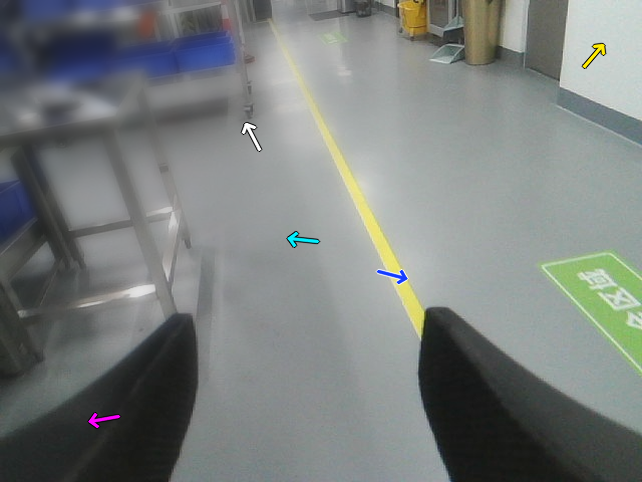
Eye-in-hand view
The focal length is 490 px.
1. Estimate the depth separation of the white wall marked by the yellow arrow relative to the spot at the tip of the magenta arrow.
260 cm
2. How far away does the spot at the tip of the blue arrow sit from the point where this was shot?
179 cm
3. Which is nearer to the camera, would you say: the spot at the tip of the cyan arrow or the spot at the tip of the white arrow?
The spot at the tip of the cyan arrow
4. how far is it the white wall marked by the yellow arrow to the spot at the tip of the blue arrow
189 cm
